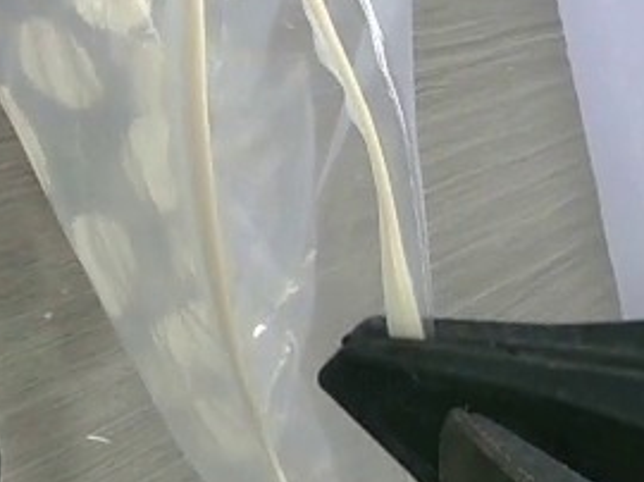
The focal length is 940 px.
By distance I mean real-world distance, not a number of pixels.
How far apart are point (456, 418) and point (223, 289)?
0.183ft

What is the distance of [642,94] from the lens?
2.316 ft

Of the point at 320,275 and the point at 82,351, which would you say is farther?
the point at 82,351

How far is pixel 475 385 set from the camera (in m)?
0.162

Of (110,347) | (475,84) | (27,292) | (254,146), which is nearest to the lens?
(254,146)

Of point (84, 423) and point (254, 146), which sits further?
point (84, 423)

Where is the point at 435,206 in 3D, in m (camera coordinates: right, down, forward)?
(0.061, -0.018, 0.527)

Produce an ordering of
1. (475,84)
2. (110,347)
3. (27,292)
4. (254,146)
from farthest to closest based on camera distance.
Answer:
(475,84) > (110,347) > (27,292) > (254,146)

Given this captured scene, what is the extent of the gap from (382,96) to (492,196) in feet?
1.355

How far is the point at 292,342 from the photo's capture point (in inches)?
7.25

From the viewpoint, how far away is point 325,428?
194 mm

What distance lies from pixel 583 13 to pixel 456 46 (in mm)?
179

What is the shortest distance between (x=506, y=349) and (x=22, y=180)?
0.717ft

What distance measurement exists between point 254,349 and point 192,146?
4.3cm

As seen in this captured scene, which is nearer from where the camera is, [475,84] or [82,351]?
[82,351]

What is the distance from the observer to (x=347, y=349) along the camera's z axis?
17.5cm

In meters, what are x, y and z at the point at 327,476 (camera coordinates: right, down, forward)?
(0.001, 0.051, 0.198)

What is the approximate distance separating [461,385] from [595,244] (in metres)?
0.528

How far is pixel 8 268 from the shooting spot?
0.323 meters

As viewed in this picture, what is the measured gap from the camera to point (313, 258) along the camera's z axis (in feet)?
0.588

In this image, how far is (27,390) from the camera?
0.321m

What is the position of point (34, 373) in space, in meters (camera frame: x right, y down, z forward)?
(-0.103, 0.047, 0.325)

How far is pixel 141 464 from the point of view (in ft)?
1.162
